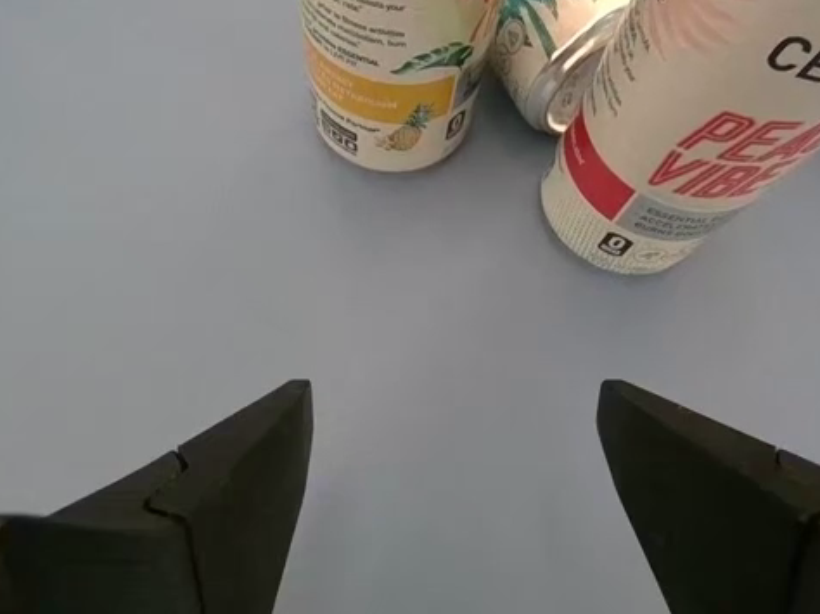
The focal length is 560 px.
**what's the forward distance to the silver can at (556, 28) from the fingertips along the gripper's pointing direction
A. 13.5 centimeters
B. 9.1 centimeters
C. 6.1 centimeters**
B.

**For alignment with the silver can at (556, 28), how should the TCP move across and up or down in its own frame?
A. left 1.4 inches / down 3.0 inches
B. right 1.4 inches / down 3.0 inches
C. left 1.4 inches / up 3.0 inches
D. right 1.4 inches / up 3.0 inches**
D.

